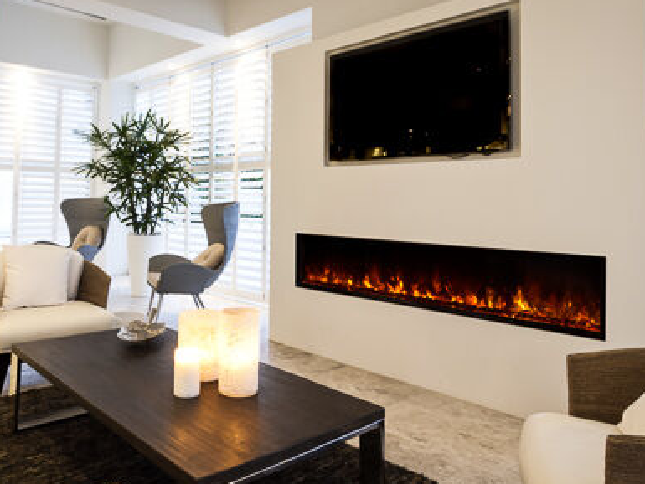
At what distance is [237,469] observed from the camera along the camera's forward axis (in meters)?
1.24

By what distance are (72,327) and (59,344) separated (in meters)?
0.49

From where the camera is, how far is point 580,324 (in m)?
2.58

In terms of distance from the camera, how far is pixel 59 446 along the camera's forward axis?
2078 millimetres

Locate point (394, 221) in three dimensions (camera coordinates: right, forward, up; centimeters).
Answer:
(44, 323, 13)

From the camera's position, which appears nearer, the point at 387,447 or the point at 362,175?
the point at 387,447

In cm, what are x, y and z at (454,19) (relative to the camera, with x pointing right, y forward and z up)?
(76, 300, 129)

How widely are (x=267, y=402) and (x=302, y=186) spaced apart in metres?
2.33

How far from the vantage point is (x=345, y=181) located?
3509 millimetres

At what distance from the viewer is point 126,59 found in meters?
6.63

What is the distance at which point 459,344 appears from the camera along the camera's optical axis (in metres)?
2.92

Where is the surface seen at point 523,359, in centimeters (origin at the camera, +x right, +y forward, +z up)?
(102, 269, -60)

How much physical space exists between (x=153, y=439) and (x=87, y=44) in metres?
6.86

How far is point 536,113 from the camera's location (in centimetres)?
265

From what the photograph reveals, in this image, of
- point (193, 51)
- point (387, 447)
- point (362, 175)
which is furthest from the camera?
point (193, 51)

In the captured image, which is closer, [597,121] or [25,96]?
[597,121]

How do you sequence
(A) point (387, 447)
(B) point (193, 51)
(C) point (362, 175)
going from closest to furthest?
1. (A) point (387, 447)
2. (C) point (362, 175)
3. (B) point (193, 51)

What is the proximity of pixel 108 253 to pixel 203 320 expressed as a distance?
19.3 feet

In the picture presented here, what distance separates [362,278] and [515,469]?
1.64 meters

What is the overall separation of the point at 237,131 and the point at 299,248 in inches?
95.3

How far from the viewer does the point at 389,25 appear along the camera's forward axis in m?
3.28

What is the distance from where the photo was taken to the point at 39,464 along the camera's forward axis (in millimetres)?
1920

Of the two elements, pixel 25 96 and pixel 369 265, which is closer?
pixel 369 265
